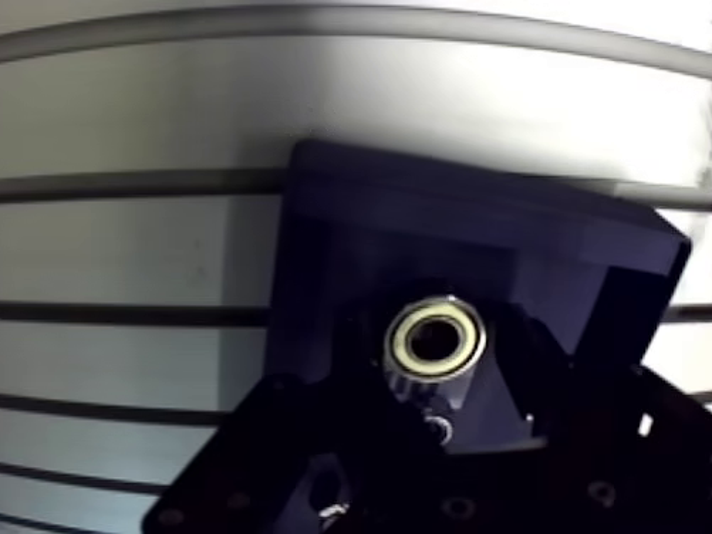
Q: point (76,328) or point (280,236) nearer to camera
Tell me briefly.
A: Point (280,236) is nearer.
Q: Tell me how far into the scene the bearing near (437,337) sits, measured from the camera. [inches] Tell me briefly.
A: Roughly 7.1 in from the viewpoint.
Q: Quick one: depth of point (644,40) in inches? Tell me briefly.
A: Roughly 6.0 in.
Q: does point (461,77) sit closer to the lens than point (53,303) does
Answer yes or no.
A: yes
Q: What distance separates point (461,77) from the bearing near (437,337) in inches? Tell me briefly.
A: Roughly 3.3 in.
